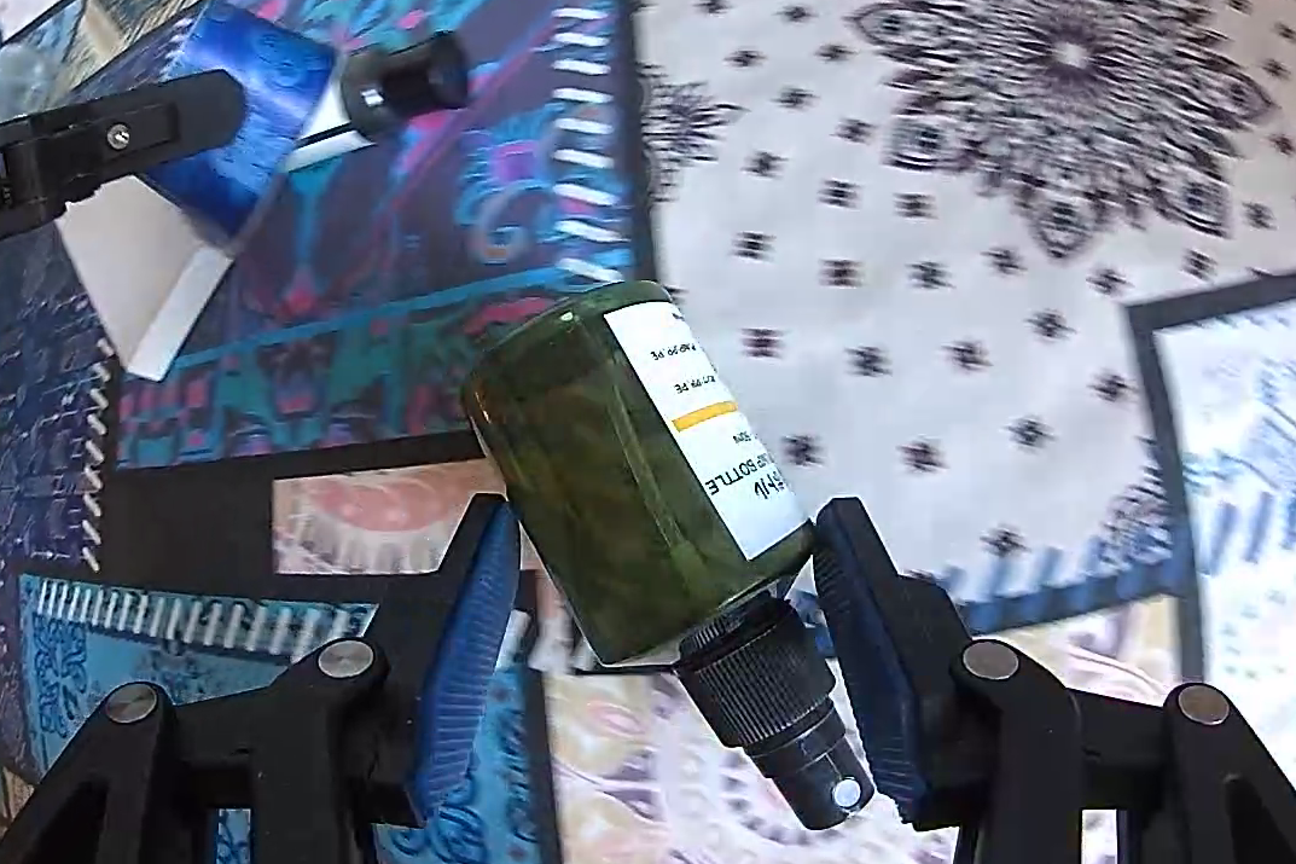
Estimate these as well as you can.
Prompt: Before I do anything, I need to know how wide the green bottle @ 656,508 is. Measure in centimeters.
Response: About 3.8 cm

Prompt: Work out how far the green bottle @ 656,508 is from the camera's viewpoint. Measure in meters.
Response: About 0.104 m

